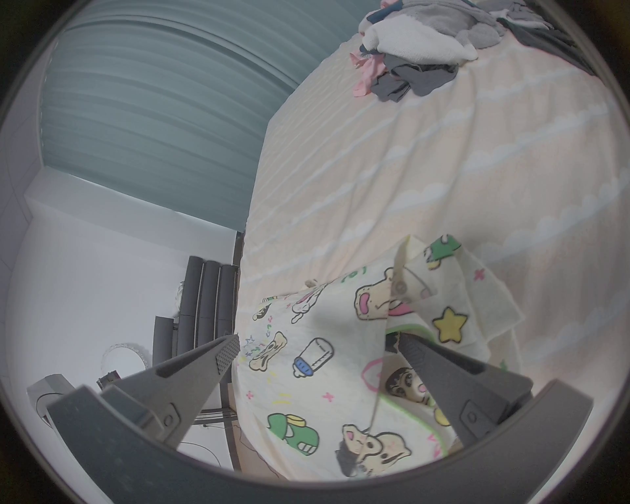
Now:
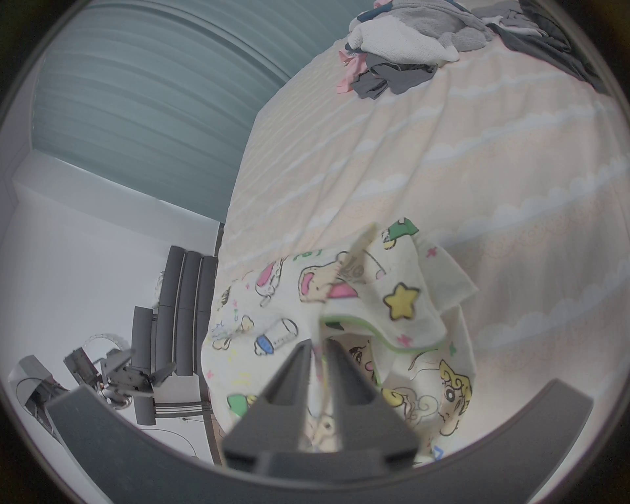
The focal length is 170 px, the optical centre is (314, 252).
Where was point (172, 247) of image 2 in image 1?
[191, 257]
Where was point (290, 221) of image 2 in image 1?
[320, 233]
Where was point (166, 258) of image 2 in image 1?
[185, 268]
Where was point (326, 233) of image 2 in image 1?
[363, 247]
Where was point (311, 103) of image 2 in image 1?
[326, 108]
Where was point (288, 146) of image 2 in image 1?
[308, 154]
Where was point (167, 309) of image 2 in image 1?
[188, 318]
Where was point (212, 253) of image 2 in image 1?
[230, 262]
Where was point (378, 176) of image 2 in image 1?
[415, 186]
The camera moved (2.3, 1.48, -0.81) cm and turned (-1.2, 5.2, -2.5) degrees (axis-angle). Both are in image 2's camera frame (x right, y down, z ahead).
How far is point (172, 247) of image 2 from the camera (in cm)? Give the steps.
Match in image 1: (191, 257)
Lens distortion: too large to triangulate
Depth: about 141.0 cm
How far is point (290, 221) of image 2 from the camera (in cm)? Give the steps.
Match in image 1: (320, 233)
Lens distortion: small
Corrected for the turn = (320, 233) rotated by (1.2, -5.2, 2.5) degrees = (305, 229)
Shift in x = 305 - 290 = 15 px
Pixels from centre = 305 - 314 = -9 px
Depth = (focal length * move right - pixels from centre * move ahead) / shift = (170 * 2.3 - (-9) * (-0.81)) / 15 = (391 - 7.29) / 15 = 383.71 / 15 = 25.6 cm
